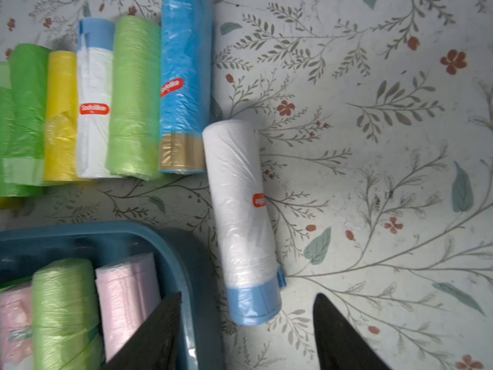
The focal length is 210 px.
Would a sideways shift to the camera's right take the gripper away from or toward the pink roll @ (126, 281)?
=> away from
If the camera image were mistakenly flipped horizontally, would the white roll @ (96, 30) appear to the right or left of the gripper?
=> right
Suppose a robot must pull the pink roll @ (126, 281), not push it, so it lines up with the image centre. Which side of the pink roll @ (126, 281) should the gripper hold, left or right?
=> right
If the camera pans right, will the white roll @ (96, 30) drift toward the middle of the frame?
=> no
Swiping the pale green roll @ (132, 159) away from the gripper: left or right, from the camera's view?
=> left
